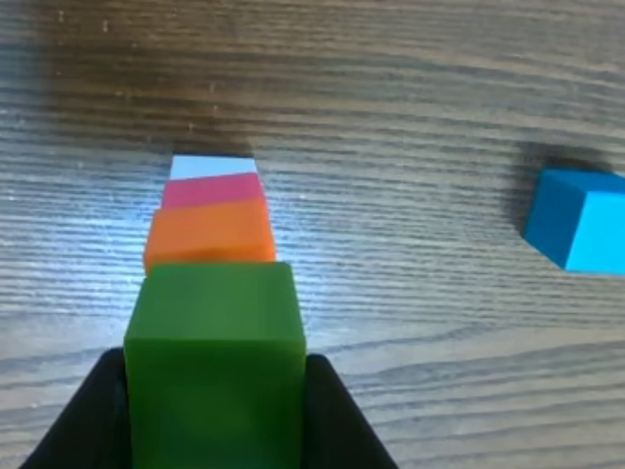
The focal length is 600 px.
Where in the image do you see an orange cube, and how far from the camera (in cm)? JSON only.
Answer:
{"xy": [211, 237], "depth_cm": 11.8}

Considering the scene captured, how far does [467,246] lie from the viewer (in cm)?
21.2

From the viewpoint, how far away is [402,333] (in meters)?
0.221

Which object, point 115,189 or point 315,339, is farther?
point 315,339

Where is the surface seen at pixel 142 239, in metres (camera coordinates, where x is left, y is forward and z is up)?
(0.056, 0.190, -0.002)

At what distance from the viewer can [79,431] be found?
68mm

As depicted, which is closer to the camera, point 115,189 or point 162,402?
point 162,402

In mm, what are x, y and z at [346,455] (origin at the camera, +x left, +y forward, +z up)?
(-4, 70, -25)

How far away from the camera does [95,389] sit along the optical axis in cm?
7.7

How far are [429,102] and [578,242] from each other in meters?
0.060

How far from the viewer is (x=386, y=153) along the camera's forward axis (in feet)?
0.638

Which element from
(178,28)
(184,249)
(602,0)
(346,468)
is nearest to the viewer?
(346,468)

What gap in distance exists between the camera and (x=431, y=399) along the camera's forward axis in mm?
234

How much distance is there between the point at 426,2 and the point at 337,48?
0.029m

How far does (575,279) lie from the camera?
0.225 m

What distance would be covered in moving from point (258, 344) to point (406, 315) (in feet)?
0.463

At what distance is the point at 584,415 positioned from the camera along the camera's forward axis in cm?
24.9

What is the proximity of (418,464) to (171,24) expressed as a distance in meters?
0.188

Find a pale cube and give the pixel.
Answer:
[213, 168]
